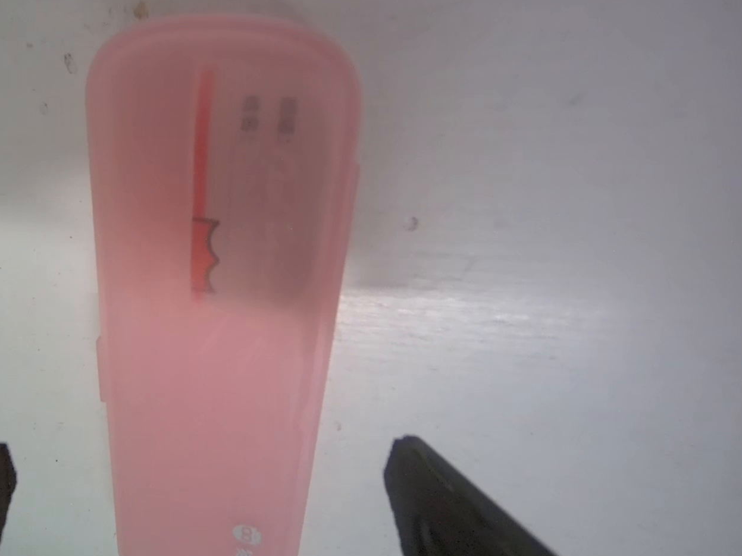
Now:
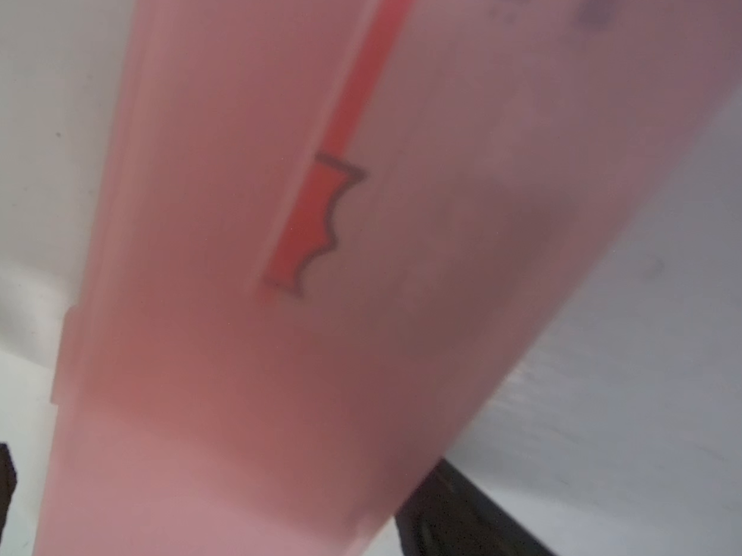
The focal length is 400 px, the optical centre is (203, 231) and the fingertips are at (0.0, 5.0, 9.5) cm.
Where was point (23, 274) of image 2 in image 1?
[69, 327]
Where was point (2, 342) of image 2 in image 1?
[66, 377]
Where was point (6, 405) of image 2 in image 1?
[76, 422]
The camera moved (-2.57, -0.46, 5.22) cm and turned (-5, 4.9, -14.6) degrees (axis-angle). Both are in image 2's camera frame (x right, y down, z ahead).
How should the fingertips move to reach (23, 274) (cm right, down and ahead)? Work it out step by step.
Same point in image 1: (69, 327)
Lens distortion: small, but non-square pixels can throw off triangulation
Estimated depth: about 10.1 cm
Right of the camera = (x - centre x) * depth / focal length = (23 - 203) * 10.1 / 400 = -4.5 cm
Down from the camera = (y - centre y) * depth / focal length = (274 - 231) * 10.1 / 400 = 1.1 cm
Offset = (right, down, depth) - fingertips = (-4.5, 1.1, 10.1) - (0.0, 5.0, 9.5) = (-4.5, -3.9, 0.6) cm
Would closing now pinch that exact spot? no
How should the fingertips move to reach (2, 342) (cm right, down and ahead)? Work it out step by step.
Same point in image 1: (66, 377)
Lens distortion: small, but non-square pixels can throw off triangulation
Estimated depth: about 11.2 cm
Right of the camera: about -5.6 cm
Down from the camera: about 2.9 cm
Offset = (right, down, depth) - fingertips = (-5.6, 2.9, 11.2) - (0.0, 5.0, 9.5) = (-5.6, -2.1, 1.7) cm
Would closing now pinch that exact spot? no
